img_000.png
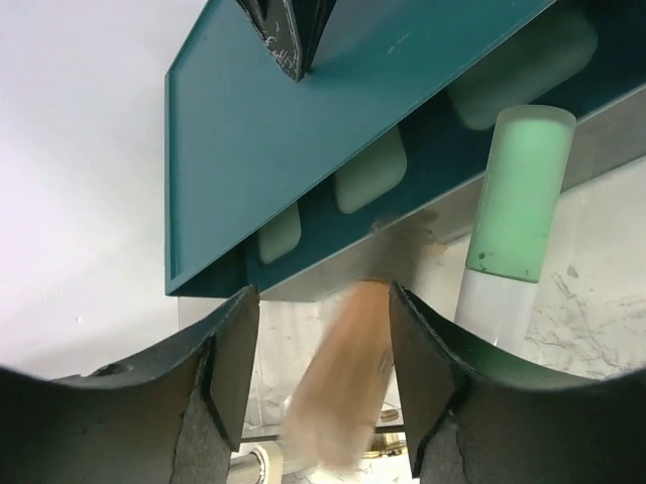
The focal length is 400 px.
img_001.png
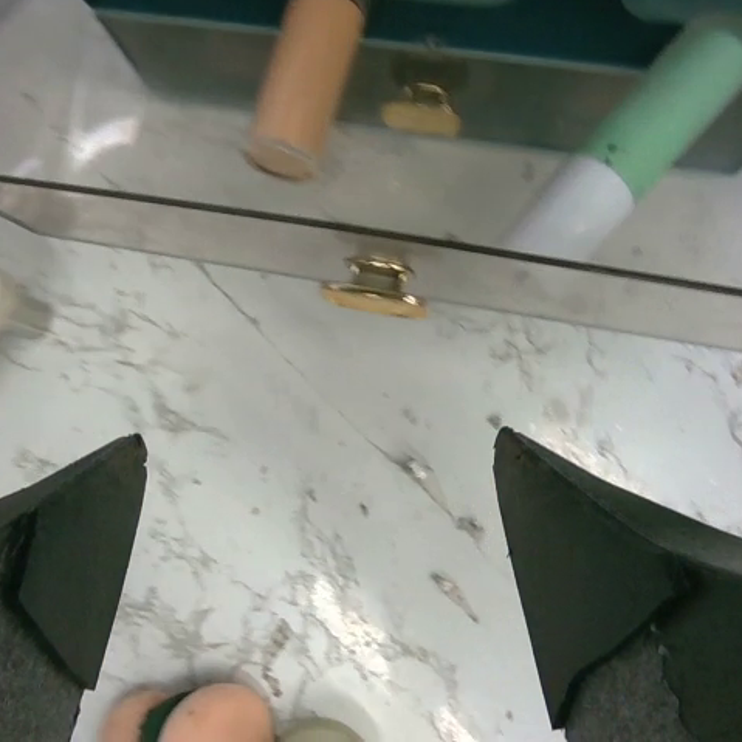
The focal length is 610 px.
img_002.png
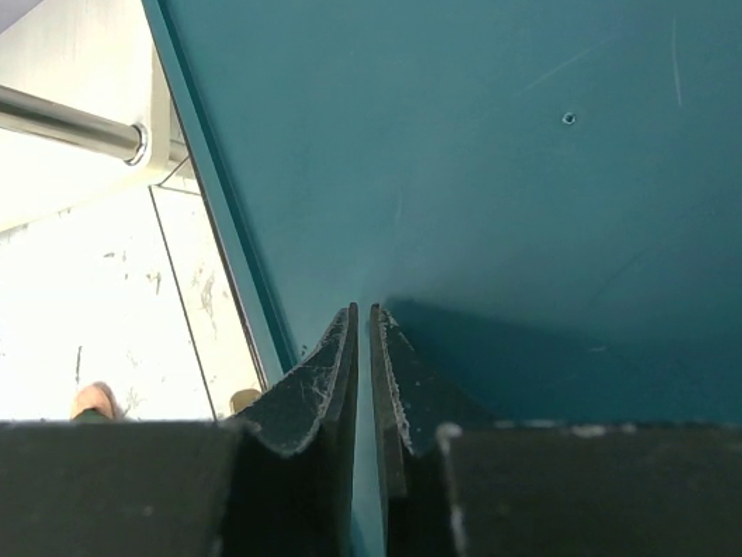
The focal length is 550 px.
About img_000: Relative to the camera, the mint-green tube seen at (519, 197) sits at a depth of 16.3 centimeters.
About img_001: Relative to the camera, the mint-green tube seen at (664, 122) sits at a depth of 21.9 centimeters.
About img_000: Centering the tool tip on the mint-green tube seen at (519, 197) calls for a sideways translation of 8.1 centimeters right.
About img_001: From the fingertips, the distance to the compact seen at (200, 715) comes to 22.4 centimeters.
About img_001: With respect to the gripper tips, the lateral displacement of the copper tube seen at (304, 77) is 0.6 centimeters left.
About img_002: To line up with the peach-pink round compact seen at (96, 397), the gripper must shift left.
